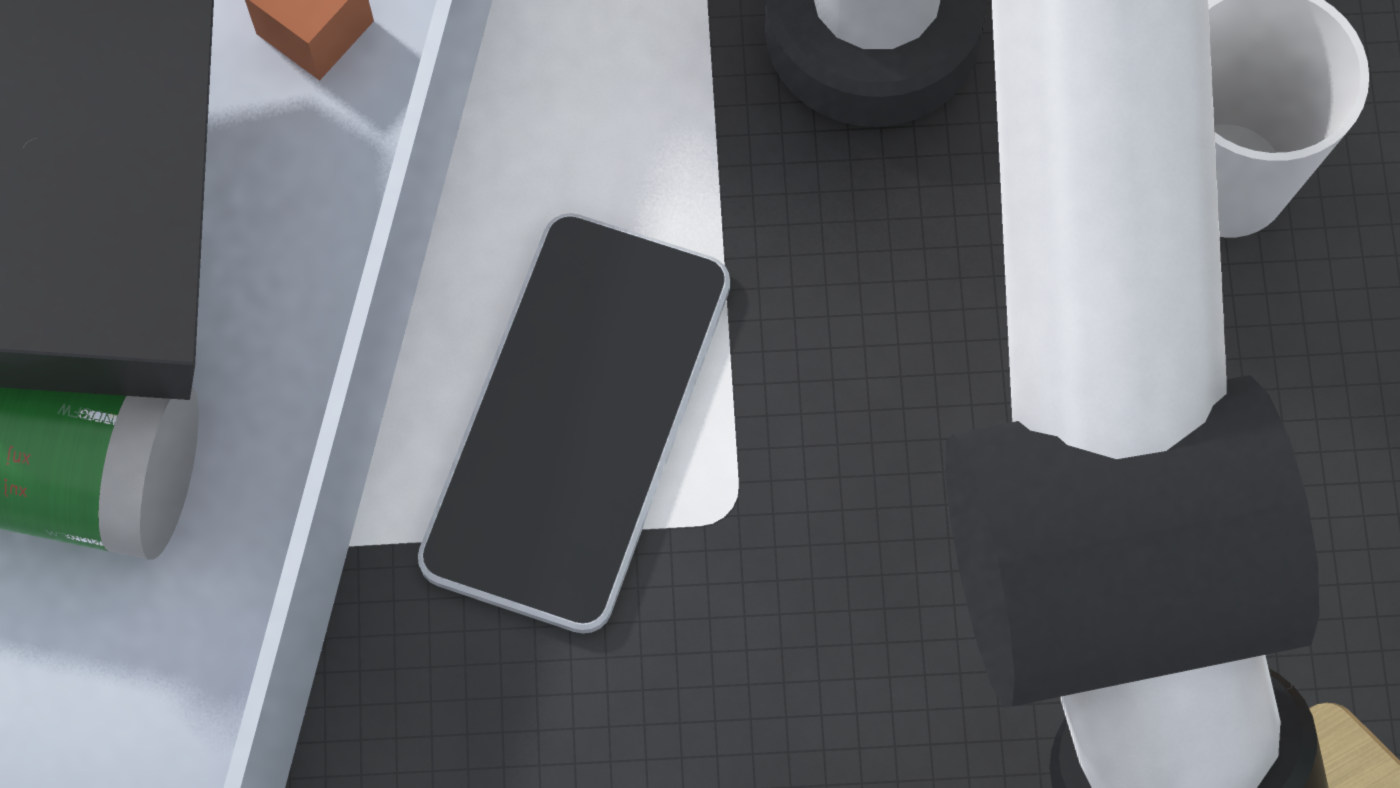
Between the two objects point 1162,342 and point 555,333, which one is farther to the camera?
point 555,333

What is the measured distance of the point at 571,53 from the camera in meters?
1.12

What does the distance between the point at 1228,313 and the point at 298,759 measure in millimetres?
382

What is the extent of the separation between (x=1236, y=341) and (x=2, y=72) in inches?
18.17

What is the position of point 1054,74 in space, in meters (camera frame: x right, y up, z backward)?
(0.078, 0.071, -0.638)

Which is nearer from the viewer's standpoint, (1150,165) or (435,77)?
(1150,165)

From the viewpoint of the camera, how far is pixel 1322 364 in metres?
1.08

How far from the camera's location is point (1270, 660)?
1.04 meters

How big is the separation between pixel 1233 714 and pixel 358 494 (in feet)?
1.52

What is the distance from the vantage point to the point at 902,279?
109.2cm

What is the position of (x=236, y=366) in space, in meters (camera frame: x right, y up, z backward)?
(-0.173, 0.010, -1.079)

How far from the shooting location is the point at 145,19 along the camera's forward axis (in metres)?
1.04

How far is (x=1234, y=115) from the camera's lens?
1.10 metres

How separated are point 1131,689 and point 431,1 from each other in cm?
56.0

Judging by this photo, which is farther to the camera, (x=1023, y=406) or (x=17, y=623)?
(x=17, y=623)

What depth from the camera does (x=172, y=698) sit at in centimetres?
103.8

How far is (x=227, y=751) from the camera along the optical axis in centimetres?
103.1
